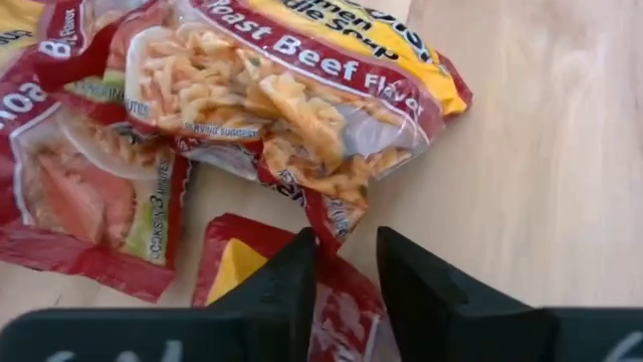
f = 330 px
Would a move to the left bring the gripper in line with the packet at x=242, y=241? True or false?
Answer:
true
